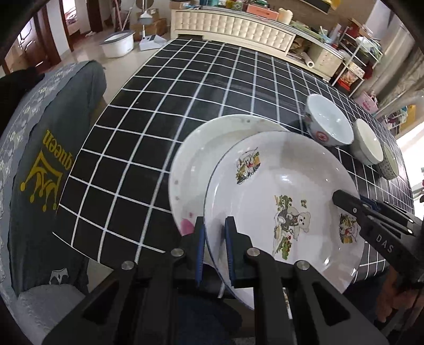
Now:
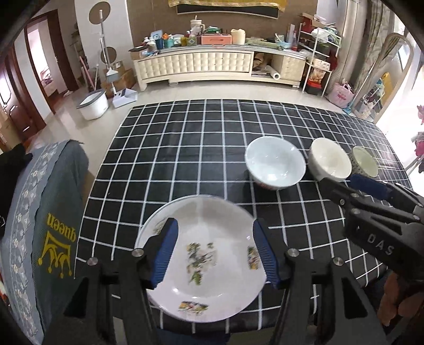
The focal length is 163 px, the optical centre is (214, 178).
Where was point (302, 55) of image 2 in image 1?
[340, 54]
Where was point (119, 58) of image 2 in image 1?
[156, 6]
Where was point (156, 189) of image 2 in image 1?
[201, 107]
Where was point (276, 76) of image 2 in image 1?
[310, 64]
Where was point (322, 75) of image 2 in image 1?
[354, 80]
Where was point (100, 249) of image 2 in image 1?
[107, 164]
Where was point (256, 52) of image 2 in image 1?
[297, 36]
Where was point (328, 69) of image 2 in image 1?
[361, 77]
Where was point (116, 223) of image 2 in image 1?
[141, 134]
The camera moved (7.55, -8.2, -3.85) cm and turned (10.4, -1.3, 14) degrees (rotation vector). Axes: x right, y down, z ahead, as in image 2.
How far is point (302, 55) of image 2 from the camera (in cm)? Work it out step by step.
Same point in image 1: (340, 54)
Lens distortion: too large to triangulate
Depth ≈ 113.2 cm
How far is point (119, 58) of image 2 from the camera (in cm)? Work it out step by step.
Same point in image 1: (156, 6)
Lens distortion: too large to triangulate
Depth ≈ 126.3 cm
